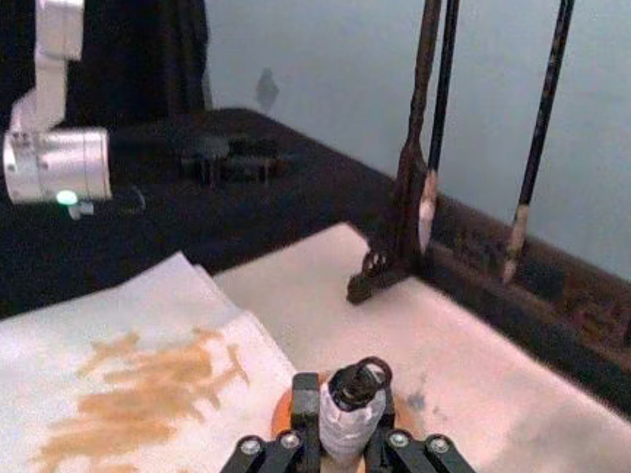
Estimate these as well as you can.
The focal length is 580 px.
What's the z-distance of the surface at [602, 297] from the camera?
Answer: 15 inches
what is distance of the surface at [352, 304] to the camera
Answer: 21 inches
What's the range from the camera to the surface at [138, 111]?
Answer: 42 inches
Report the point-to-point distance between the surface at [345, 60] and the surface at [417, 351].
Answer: 18 inches
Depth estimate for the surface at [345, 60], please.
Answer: 30 inches
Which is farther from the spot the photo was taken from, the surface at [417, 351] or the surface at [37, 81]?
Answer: The surface at [417, 351]
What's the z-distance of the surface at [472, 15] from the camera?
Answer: 23 inches
